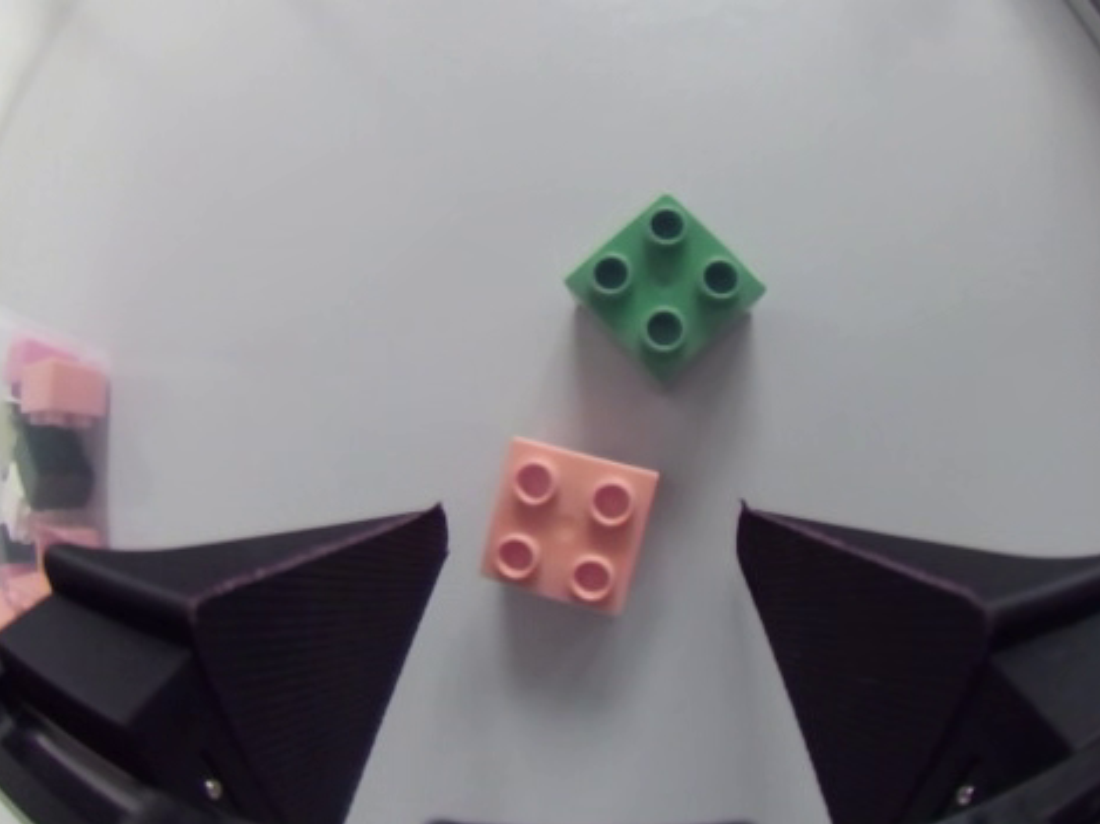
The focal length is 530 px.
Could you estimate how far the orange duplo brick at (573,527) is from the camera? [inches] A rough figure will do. 4 in
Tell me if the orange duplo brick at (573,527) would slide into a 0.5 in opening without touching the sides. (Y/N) N
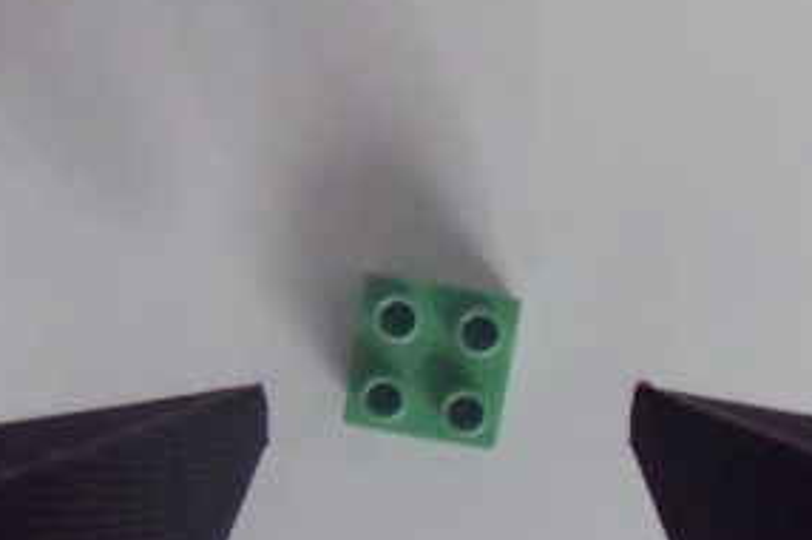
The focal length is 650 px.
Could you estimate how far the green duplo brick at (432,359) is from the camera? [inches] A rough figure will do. 5 in
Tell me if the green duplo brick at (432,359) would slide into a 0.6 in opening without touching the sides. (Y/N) N
